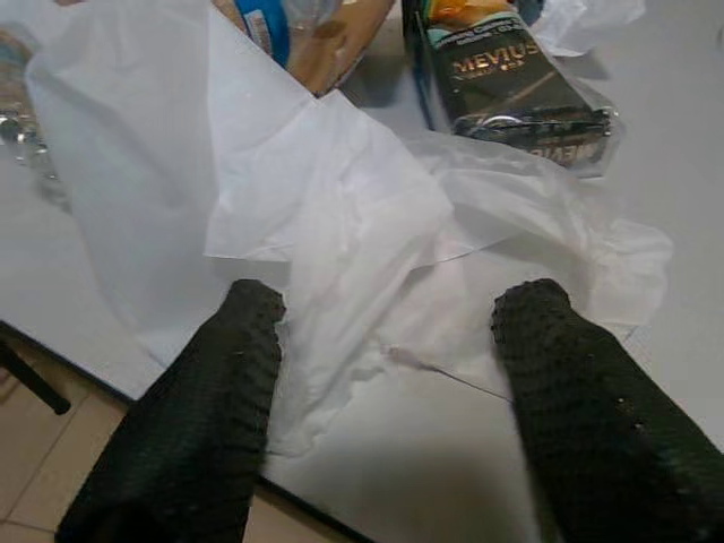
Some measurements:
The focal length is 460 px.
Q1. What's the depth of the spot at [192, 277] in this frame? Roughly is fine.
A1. 11cm

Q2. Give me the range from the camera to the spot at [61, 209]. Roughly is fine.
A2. 14cm

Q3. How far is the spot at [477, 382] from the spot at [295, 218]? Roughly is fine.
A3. 6cm

